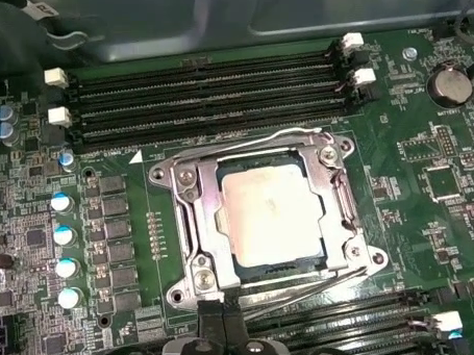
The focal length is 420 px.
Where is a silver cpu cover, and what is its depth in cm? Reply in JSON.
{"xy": [265, 213], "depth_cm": 18.6}
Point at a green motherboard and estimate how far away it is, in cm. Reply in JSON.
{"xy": [427, 165], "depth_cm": 20.7}
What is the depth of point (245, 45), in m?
0.221
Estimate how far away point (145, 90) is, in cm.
20.7
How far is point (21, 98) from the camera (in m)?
0.204
